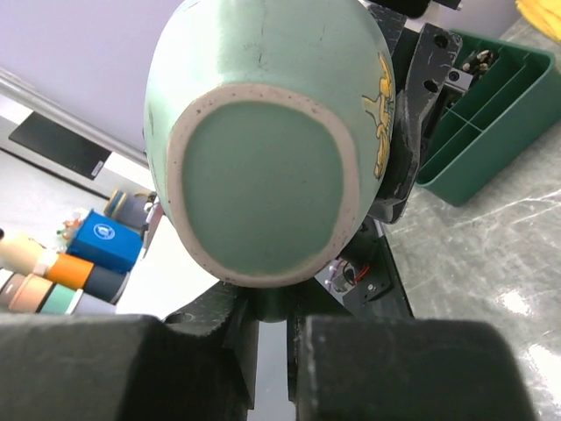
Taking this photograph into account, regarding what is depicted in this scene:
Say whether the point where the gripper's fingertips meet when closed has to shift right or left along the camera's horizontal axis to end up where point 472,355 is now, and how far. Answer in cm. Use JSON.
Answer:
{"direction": "right", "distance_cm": 2.2}

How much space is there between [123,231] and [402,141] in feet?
9.019

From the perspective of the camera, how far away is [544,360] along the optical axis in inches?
14.11

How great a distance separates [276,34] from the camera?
0.227ft

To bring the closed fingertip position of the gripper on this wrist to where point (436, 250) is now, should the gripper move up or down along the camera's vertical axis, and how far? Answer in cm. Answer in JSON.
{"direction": "down", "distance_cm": 4.7}

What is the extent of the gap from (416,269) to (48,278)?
2405 mm

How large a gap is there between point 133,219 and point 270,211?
113.22 inches

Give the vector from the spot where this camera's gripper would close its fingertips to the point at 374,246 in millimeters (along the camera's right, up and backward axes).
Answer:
(171, -52, -504)

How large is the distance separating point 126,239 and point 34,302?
67.7 cm

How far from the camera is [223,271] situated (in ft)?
0.265

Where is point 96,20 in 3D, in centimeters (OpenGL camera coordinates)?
(-36.2, 35.8, -64.6)

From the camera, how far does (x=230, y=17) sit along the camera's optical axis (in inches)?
2.79

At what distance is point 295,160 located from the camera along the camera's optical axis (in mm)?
69

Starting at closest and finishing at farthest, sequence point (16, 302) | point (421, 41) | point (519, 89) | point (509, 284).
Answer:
point (421, 41) < point (509, 284) < point (519, 89) < point (16, 302)

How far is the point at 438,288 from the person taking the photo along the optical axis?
50.7 centimetres

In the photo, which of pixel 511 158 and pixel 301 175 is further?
pixel 511 158

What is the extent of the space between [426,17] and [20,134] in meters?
0.948

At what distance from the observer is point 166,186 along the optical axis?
0.072m

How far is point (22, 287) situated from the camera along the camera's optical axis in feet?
6.677

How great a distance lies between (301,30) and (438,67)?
12.3 cm

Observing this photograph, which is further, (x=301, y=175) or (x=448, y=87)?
(x=448, y=87)

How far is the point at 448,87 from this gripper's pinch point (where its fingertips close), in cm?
13.4

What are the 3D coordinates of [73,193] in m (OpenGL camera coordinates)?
(-1.732, 0.126, -2.755)

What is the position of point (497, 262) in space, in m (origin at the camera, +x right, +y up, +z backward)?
(0.278, -0.071, -0.450)

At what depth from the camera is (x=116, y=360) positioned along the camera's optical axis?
3.2 centimetres

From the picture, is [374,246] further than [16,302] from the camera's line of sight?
No

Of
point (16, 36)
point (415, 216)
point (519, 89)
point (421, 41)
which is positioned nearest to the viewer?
point (421, 41)
